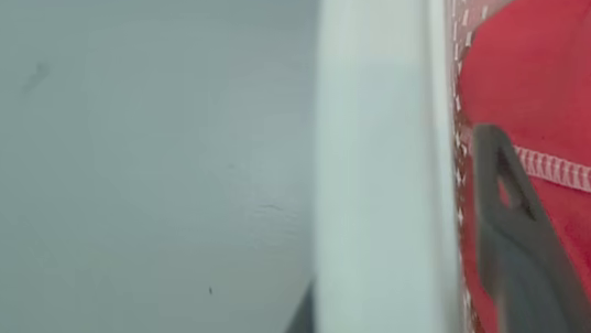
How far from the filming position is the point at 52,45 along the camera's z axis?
26.9 cm

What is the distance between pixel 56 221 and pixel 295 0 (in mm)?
143

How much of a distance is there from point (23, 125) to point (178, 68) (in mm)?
73

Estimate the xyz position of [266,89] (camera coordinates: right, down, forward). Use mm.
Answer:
(-12, -35, 252)

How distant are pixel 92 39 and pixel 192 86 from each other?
4.9cm

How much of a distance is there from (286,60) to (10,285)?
0.16 metres

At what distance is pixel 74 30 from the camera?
0.27 metres

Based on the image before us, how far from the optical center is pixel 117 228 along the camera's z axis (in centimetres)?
26.5

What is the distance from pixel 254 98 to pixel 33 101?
0.320 ft

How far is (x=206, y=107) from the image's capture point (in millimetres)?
257

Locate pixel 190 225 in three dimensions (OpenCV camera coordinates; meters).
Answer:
(-0.044, 0.025, 0.258)

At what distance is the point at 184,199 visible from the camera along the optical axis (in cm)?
25.8

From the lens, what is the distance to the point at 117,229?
0.27 metres

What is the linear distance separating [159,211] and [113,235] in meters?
0.02

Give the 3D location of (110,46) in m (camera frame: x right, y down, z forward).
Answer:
(-0.080, -0.054, 0.264)

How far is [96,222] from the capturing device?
267mm

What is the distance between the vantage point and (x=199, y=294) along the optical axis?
0.26 m

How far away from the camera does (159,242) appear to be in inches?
10.28
